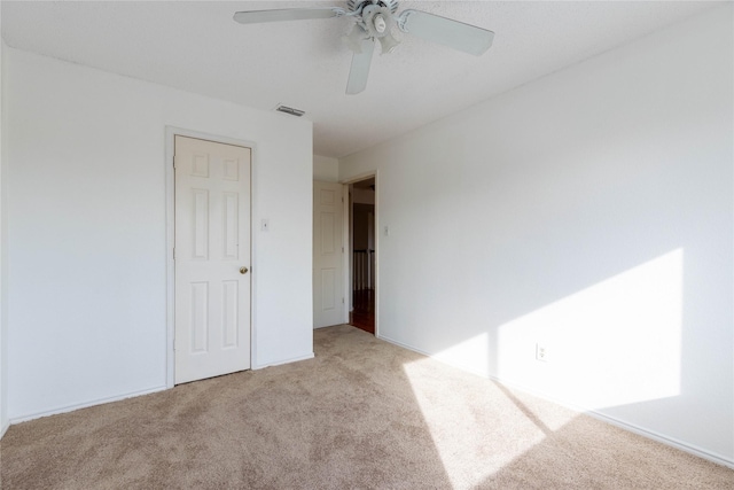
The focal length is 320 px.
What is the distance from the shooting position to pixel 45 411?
214 cm

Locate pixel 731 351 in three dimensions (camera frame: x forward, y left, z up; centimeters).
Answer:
(167, -188, -55)

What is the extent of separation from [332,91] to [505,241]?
6.19ft

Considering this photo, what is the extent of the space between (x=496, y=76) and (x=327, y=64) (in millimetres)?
1246

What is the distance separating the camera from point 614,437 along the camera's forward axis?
75.8 inches

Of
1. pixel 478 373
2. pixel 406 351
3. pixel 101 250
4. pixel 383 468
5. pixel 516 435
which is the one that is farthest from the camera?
pixel 406 351

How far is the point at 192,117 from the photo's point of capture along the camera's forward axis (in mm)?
2688

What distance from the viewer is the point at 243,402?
93.4 inches

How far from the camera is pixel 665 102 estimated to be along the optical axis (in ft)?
6.14

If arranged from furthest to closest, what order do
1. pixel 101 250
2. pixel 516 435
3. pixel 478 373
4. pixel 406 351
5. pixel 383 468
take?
1. pixel 406 351
2. pixel 478 373
3. pixel 101 250
4. pixel 516 435
5. pixel 383 468

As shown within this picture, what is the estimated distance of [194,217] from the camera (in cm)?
271

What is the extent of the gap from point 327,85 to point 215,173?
1.22 m

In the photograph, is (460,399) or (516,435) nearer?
(516,435)

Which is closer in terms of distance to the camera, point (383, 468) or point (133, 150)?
point (383, 468)

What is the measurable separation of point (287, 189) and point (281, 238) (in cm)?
48

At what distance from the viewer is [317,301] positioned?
174 inches

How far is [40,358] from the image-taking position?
84.1 inches

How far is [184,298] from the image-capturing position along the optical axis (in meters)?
2.67

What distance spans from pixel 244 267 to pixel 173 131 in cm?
126

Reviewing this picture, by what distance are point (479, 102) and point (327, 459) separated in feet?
9.54

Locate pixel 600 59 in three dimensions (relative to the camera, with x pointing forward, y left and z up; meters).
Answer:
(2.12, -1.53, 1.22)

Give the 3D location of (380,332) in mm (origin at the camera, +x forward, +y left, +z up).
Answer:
(3965, -162, -1071)

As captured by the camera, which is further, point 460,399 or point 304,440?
point 460,399
